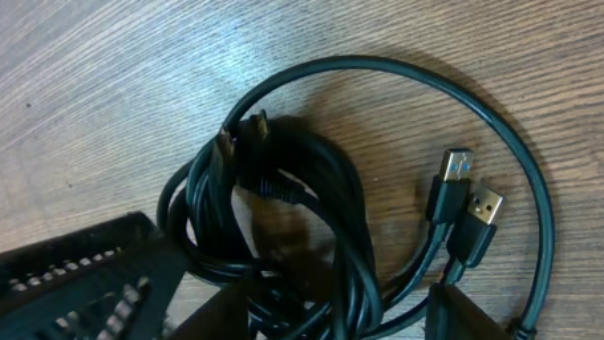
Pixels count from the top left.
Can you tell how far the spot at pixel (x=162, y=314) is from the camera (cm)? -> 16.6 centimetres
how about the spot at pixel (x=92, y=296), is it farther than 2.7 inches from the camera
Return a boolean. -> true
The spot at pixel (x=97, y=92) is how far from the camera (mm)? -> 279 millimetres
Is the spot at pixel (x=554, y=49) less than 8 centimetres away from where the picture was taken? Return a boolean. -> false
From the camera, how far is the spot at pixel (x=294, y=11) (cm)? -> 19.4 centimetres
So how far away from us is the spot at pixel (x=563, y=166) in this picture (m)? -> 0.150 metres
